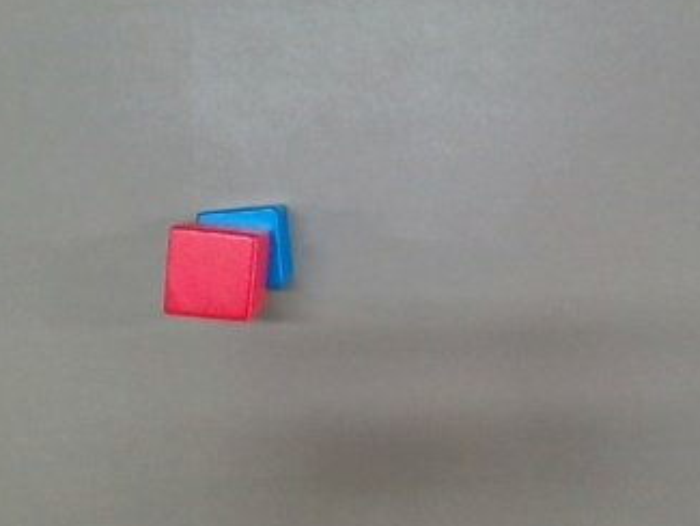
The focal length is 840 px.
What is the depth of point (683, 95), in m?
0.542
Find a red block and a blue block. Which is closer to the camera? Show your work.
Red block: pixel (214, 266), depth ≈ 45.5 cm
Blue block: pixel (268, 216), depth ≈ 50.6 cm
Comparison: 45.5 < 50.6
Closer: red block
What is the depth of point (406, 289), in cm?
55.7
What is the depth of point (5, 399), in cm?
56.7
